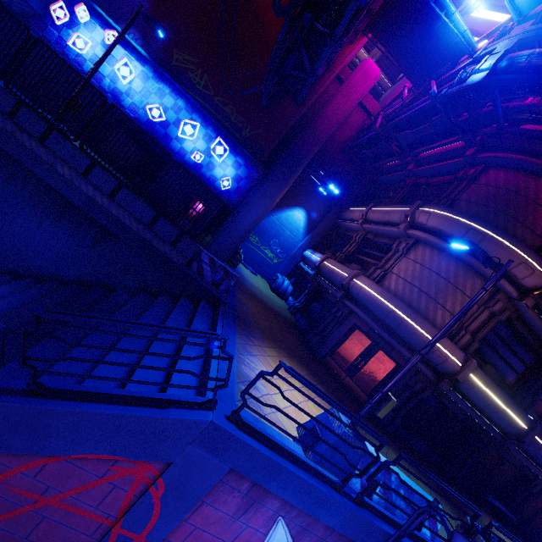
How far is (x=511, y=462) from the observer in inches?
551

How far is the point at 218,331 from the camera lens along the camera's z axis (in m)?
7.70

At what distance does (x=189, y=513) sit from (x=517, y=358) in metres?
15.2

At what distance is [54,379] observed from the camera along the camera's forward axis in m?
4.80

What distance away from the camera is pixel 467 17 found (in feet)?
75.4

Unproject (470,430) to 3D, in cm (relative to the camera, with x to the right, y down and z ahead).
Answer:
(969, 776, 1317)

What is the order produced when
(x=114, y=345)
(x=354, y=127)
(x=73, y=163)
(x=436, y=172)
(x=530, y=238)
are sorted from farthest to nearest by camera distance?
(x=354, y=127)
(x=436, y=172)
(x=530, y=238)
(x=73, y=163)
(x=114, y=345)

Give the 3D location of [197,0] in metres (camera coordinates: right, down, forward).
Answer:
(-3.79, -14.00, 14.02)

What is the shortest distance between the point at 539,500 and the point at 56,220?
27.1m

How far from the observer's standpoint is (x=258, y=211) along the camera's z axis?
15.3 meters

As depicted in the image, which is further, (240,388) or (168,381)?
(240,388)

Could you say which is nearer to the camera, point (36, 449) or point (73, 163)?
point (36, 449)

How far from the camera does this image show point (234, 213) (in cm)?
1538

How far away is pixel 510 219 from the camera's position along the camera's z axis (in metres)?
11.5

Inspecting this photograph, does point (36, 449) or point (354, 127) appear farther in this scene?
point (354, 127)

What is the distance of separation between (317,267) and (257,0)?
15168mm

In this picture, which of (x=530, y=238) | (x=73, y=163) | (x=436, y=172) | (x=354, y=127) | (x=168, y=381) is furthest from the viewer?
(x=354, y=127)

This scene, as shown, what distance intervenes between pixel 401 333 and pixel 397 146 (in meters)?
12.5

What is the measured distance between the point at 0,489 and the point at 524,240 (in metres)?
16.8

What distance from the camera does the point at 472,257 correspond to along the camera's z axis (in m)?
11.1

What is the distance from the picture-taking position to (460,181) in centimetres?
1373

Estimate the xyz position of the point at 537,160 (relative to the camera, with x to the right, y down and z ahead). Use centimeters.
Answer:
(1093, -453, 1112)

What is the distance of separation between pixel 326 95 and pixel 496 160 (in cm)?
1377
